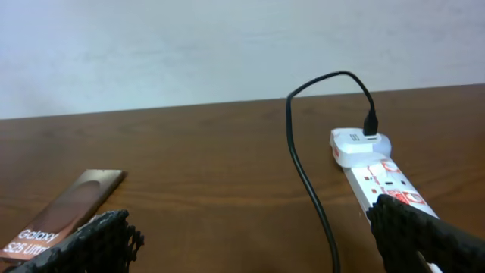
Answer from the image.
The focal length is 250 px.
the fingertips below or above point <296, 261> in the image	above
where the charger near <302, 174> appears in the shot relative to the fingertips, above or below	above
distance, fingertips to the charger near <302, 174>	103 millimetres
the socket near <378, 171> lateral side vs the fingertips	right
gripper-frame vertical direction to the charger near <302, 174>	down
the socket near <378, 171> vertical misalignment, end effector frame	down by 102 millimetres
